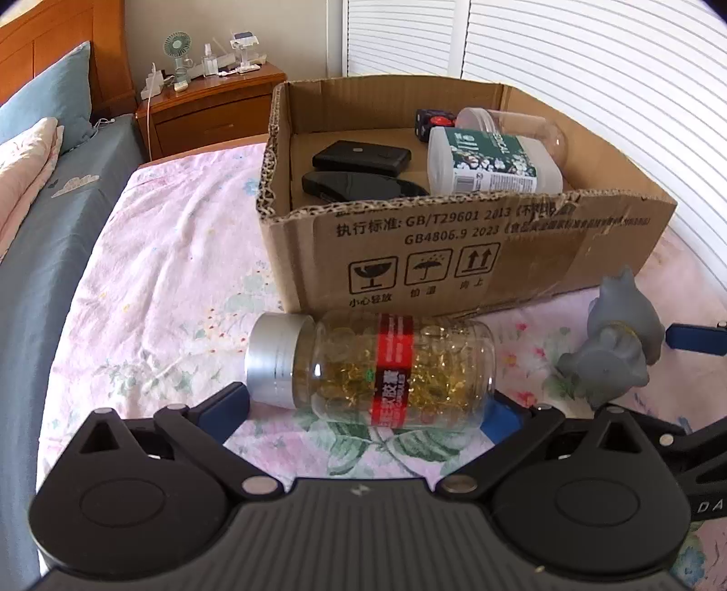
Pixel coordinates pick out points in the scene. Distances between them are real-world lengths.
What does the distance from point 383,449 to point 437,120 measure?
0.267 m

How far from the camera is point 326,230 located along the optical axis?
0.115 m

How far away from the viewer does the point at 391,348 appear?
12.1 cm

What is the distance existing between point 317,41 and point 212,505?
5.100 ft

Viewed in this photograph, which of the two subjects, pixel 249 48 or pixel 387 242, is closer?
pixel 387 242

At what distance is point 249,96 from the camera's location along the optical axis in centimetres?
84.6

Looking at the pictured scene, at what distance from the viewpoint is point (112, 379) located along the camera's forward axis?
5.87 inches

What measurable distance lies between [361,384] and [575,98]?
1.929 feet

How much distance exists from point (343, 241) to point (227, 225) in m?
0.150

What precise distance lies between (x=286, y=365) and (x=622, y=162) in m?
0.267

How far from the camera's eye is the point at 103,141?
2.110 ft

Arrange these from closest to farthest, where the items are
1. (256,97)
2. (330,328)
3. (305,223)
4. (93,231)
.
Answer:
(305,223) < (330,328) < (93,231) < (256,97)

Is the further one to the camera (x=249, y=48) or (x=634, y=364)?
(x=249, y=48)

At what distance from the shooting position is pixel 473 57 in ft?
1.829

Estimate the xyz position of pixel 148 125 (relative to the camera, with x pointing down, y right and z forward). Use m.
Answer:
(-0.529, -0.618, 0.746)

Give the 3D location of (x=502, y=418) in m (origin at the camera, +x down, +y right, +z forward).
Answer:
(0.039, 0.050, 0.106)

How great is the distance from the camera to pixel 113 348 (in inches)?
6.39

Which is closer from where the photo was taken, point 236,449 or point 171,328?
point 236,449

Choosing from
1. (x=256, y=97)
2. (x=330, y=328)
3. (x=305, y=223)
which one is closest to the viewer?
(x=305, y=223)

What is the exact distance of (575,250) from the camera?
15.2 centimetres

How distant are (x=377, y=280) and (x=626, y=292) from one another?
0.449 ft

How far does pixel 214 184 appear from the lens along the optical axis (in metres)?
0.273

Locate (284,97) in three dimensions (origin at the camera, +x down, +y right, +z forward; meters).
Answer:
(-0.184, -0.066, 0.254)
